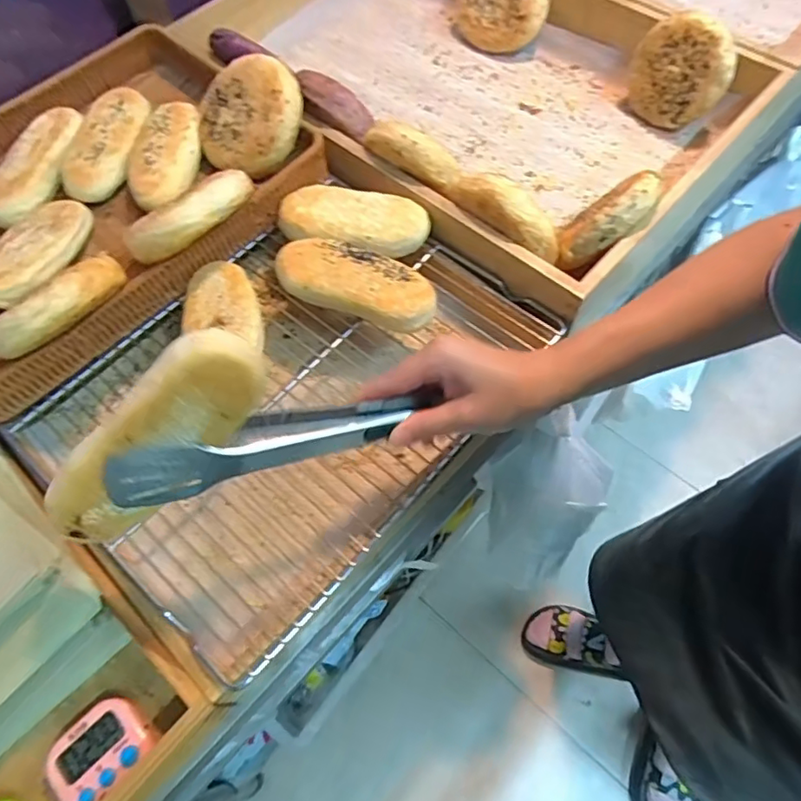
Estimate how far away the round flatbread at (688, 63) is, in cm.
63.4
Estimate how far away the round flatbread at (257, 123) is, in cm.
57.7
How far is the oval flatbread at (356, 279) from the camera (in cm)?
51.9
